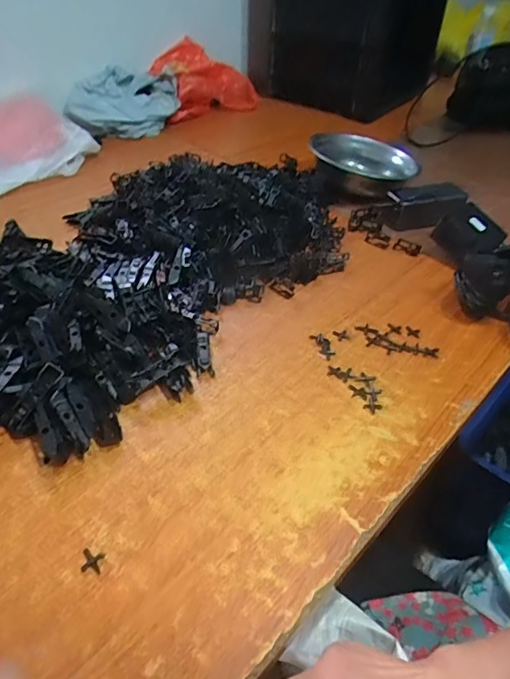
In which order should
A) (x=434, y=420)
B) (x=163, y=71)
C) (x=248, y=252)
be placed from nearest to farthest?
(x=434, y=420)
(x=248, y=252)
(x=163, y=71)

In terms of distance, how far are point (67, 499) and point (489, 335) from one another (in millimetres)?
521

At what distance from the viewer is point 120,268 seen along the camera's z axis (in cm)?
65.6

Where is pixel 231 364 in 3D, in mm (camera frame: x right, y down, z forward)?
(-27, 29, 546)

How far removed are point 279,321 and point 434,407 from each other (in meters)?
0.210

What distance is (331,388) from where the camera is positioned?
0.521 m

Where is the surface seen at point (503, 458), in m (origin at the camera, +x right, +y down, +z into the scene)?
(0.504, 0.242, 0.957)

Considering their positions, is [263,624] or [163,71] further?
[163,71]

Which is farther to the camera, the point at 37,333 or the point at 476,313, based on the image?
the point at 476,313

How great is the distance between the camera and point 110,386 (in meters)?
0.488

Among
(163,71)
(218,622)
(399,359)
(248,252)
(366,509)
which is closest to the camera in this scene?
(218,622)

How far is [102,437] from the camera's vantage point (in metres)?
0.452

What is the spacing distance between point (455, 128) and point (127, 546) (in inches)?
60.88

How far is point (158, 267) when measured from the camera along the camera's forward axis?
665 mm

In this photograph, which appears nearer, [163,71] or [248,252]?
[248,252]

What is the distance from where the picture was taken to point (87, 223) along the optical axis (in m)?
0.749

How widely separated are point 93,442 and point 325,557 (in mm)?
236

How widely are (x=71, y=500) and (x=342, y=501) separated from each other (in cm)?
23.8

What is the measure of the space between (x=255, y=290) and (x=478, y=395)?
0.302 meters

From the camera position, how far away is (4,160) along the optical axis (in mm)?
891

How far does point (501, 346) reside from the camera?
58.6 cm

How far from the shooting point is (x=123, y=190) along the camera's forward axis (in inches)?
32.83

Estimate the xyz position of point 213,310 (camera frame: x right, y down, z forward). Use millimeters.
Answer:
(-54, -37, 614)
